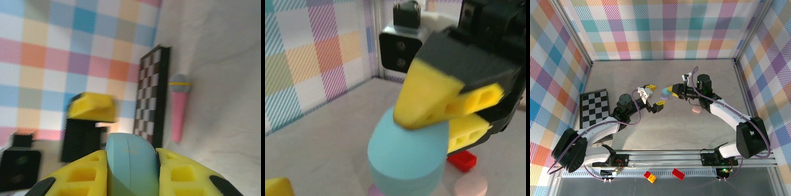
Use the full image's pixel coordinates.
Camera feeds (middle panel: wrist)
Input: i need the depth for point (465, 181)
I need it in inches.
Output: 15.0 inches
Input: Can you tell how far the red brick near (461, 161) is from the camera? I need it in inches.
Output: 16.7 inches
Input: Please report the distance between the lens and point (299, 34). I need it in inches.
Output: 24.2 inches
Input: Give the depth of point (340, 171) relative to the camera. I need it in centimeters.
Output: 45.1 centimeters
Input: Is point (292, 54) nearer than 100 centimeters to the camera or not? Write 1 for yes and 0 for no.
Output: 1
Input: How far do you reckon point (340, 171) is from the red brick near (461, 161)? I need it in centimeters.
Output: 22.1 centimeters
